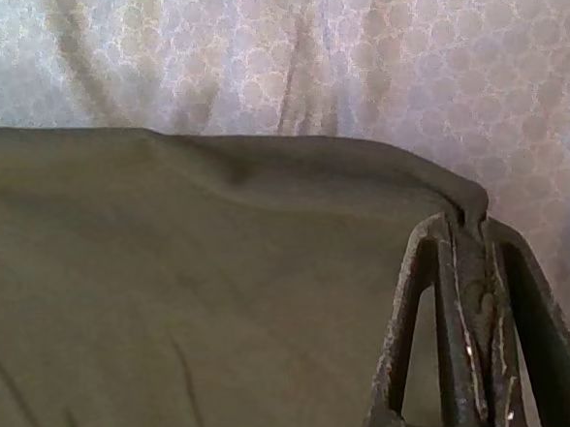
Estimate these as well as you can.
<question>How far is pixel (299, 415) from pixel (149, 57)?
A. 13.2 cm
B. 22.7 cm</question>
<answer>A. 13.2 cm</answer>
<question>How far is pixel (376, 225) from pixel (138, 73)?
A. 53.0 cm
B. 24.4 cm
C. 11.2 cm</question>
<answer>C. 11.2 cm</answer>
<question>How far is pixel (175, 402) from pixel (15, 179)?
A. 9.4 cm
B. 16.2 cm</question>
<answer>A. 9.4 cm</answer>
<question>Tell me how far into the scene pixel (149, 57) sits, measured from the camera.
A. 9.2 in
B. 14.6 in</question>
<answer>A. 9.2 in</answer>
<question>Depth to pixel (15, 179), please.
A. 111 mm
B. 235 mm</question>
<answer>B. 235 mm</answer>
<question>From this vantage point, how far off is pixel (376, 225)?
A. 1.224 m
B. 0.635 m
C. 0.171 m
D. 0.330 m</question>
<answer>C. 0.171 m</answer>
